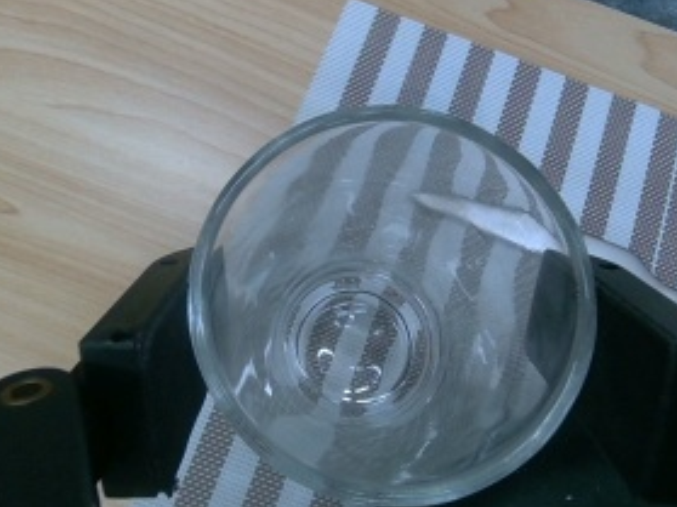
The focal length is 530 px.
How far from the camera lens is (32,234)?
204 mm

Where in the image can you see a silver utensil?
(666, 287)

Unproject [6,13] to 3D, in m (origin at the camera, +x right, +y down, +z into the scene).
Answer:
(-0.145, -0.105, 0.226)

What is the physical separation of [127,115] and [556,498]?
223 millimetres

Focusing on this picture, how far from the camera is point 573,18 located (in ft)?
0.813

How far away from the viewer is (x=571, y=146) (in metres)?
0.232

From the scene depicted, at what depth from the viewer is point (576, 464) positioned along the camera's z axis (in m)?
0.188

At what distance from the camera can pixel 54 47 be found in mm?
224

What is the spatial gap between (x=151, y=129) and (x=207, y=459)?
0.133 metres

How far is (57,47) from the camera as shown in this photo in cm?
22.4

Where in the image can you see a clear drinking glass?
(389, 333)

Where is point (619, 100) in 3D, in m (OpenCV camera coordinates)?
(0.126, -0.069, 0.239)

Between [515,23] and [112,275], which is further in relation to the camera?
[515,23]

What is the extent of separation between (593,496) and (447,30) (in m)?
0.200

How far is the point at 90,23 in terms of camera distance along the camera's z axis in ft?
0.748

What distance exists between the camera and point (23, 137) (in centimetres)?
21.3

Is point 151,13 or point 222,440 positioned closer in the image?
point 222,440
